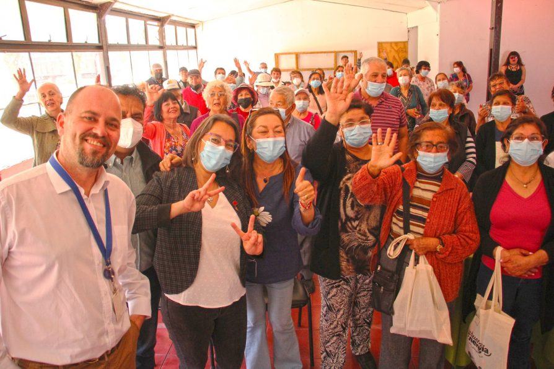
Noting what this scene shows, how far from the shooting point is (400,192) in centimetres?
202

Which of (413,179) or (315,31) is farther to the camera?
(315,31)

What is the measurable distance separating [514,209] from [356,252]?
34.0 inches

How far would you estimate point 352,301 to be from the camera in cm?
229

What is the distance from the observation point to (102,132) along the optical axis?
132 cm

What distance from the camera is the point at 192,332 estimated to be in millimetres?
1824

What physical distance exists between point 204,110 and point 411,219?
4.47m

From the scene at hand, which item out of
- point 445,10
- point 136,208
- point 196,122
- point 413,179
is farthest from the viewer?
point 445,10

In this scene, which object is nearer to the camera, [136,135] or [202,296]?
[202,296]

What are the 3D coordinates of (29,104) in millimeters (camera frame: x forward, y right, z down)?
(5188, -3297, -1069)

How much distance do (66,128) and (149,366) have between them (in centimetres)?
175

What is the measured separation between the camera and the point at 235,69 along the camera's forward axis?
1380 centimetres

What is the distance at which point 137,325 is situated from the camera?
1.55 m

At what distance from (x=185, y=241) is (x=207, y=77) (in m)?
13.1

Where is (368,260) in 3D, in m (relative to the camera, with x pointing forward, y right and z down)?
(2.18, 0.51, 0.42)

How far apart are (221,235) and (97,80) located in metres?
3.20

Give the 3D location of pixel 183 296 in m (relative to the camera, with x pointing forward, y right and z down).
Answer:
(1.78, -0.43, 0.51)

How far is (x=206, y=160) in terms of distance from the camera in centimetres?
188

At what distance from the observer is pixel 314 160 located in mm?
2029

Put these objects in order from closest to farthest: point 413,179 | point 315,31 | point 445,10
point 413,179
point 445,10
point 315,31

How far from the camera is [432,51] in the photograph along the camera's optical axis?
9.64 metres

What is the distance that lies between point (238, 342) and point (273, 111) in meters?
1.21

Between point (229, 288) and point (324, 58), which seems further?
point (324, 58)
